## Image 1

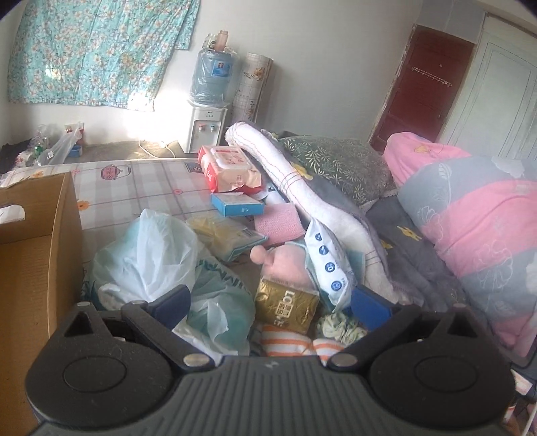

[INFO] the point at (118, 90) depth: 1340mm
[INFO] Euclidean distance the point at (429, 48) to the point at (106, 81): 3229mm
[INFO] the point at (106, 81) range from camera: 1241mm
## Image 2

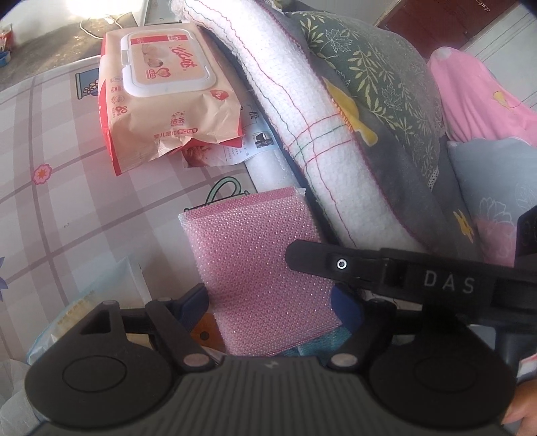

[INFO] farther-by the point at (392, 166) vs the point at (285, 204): 28mm
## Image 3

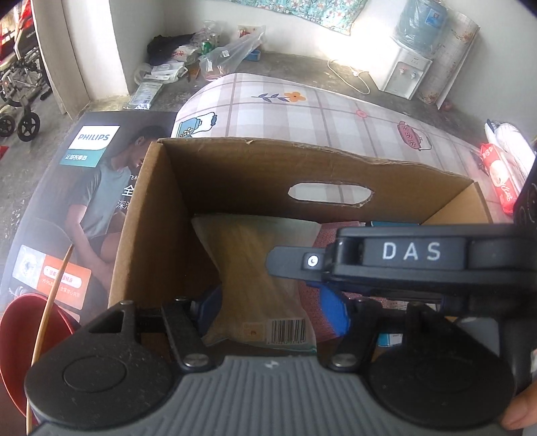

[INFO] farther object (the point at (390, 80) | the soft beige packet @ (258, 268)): The point at (390, 80)
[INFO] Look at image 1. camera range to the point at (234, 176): 532mm
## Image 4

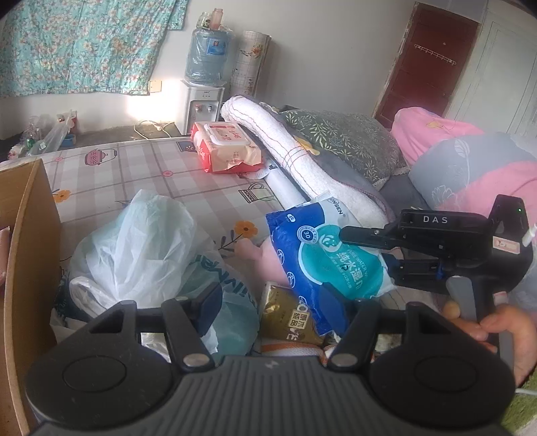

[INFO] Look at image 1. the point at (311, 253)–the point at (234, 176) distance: 277mm
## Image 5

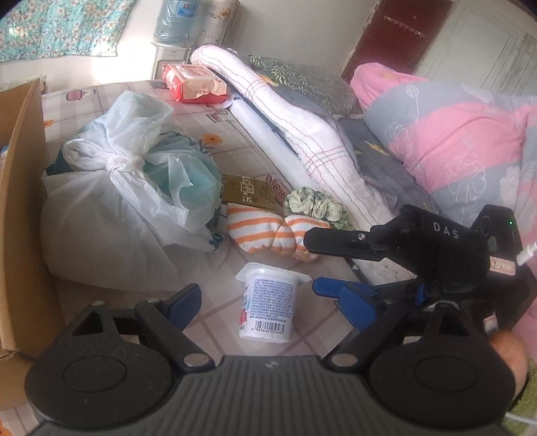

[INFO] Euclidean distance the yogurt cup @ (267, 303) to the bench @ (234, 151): 285mm
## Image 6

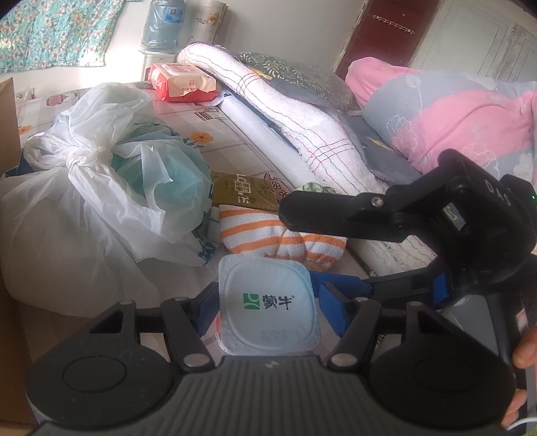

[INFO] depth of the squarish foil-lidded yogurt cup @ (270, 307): 136mm
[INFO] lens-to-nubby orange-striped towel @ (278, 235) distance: 219mm
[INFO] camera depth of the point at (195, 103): 452mm
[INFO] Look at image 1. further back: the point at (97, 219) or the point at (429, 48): The point at (429, 48)
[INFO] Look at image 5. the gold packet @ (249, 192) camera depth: 309mm
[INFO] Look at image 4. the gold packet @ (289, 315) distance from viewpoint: 231mm
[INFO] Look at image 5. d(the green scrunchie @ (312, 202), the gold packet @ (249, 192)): 77mm
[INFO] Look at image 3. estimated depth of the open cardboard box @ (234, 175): 195mm
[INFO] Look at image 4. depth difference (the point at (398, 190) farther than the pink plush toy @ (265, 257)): 324mm
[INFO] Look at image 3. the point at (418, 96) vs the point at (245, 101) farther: The point at (418, 96)
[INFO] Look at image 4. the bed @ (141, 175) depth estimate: 425mm
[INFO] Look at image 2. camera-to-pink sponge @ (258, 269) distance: 148mm
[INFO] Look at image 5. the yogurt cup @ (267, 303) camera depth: 209mm
